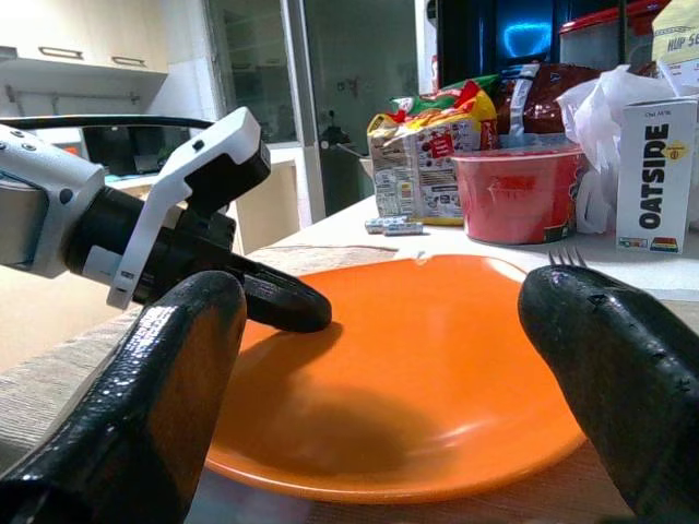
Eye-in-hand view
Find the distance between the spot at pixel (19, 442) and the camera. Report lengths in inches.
7.0 in
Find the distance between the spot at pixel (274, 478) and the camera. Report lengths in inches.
5.1 in
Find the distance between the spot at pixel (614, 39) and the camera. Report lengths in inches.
18.7 in
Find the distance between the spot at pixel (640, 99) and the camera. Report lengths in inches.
13.1 in
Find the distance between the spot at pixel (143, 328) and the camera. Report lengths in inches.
2.7 in
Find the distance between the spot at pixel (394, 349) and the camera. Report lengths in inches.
8.6 in
